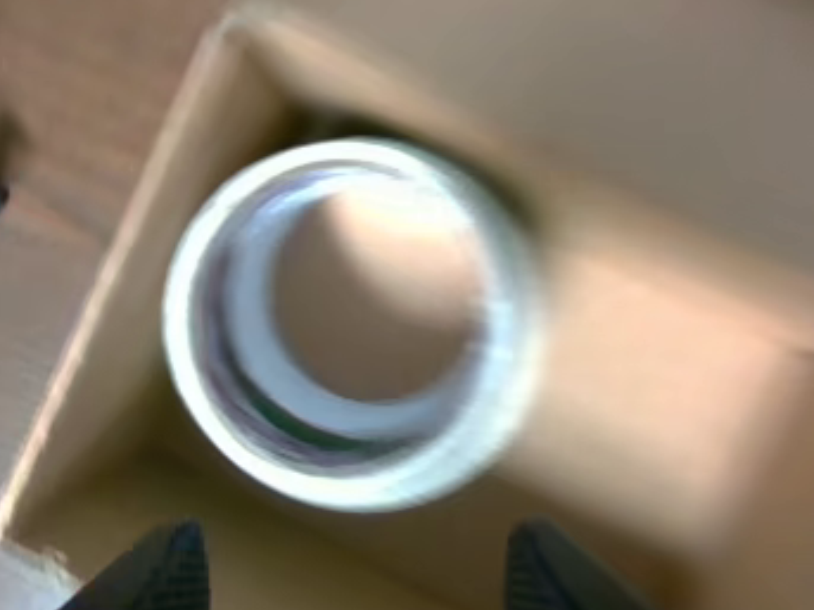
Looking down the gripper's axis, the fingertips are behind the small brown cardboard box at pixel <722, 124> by 11.5 cm.
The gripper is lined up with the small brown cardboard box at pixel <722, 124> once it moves 8.9 cm right and 3.1 cm up.
